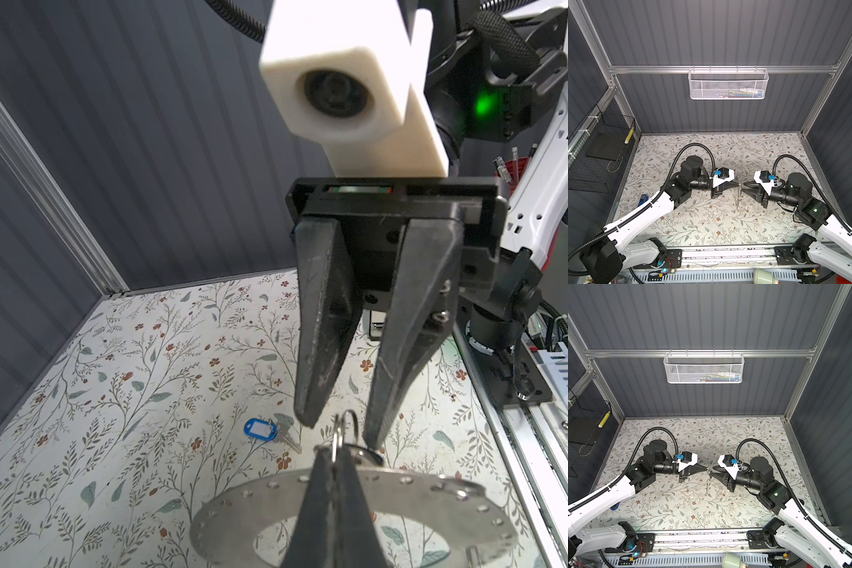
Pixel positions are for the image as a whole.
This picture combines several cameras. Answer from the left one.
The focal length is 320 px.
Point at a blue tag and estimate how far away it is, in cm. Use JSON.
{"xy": [258, 427], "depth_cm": 42.4}
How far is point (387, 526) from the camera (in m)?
0.32
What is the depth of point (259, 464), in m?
0.39
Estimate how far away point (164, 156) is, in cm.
60.8
